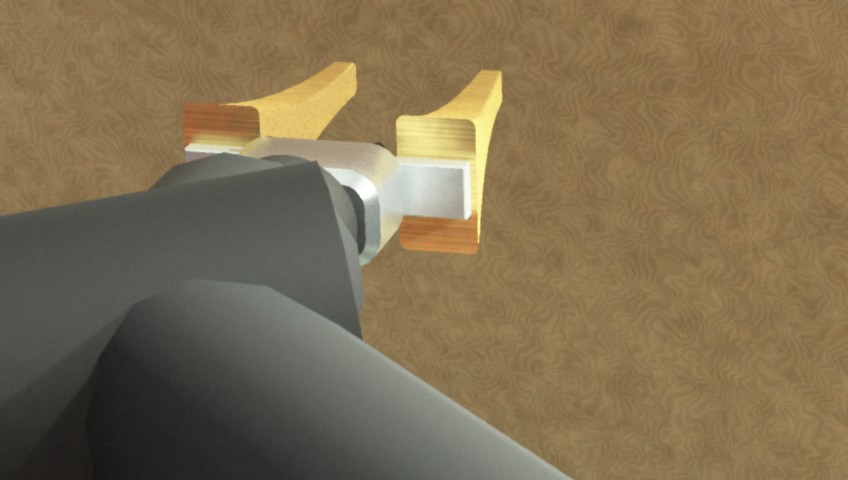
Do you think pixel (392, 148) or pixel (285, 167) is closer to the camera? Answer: Pixel (285, 167).
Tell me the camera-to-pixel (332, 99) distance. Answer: Approx. 1051 mm.
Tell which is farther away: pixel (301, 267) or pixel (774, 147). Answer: Pixel (774, 147).
